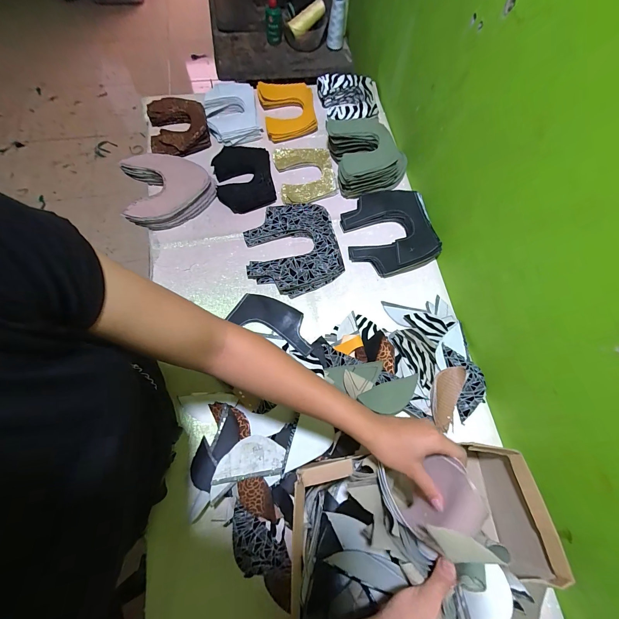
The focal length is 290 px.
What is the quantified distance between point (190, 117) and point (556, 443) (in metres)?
0.97

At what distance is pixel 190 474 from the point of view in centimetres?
47.6

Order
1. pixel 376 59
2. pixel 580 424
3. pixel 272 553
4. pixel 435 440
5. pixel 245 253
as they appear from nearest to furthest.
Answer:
pixel 435 440 < pixel 580 424 < pixel 272 553 < pixel 245 253 < pixel 376 59

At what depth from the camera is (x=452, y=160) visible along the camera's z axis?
58.2cm

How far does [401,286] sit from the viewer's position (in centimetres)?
61.9

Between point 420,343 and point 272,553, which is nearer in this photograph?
point 272,553

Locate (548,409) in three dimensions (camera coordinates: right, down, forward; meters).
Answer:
(0.342, 0.143, 0.421)

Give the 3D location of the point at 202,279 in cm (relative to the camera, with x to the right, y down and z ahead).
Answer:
(-22.0, -6.1, 60.4)

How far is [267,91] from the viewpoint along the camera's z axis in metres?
0.75

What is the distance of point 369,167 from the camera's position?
2.089ft

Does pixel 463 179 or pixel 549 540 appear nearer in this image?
pixel 549 540

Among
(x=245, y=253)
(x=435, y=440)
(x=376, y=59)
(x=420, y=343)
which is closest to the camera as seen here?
(x=435, y=440)

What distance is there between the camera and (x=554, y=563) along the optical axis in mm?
382

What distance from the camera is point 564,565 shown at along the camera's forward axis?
1.231 ft

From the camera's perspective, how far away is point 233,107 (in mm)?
740

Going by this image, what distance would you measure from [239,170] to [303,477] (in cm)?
64.0

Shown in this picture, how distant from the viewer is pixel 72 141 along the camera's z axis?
1.76 meters

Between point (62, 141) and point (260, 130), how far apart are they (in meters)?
1.80

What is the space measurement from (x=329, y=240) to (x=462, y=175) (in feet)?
0.92

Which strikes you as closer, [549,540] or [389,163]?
[549,540]

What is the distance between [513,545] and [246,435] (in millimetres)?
443

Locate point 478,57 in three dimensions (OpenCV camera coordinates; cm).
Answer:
(26.3, -39.2, 45.6)

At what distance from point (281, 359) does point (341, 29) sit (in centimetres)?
100.8
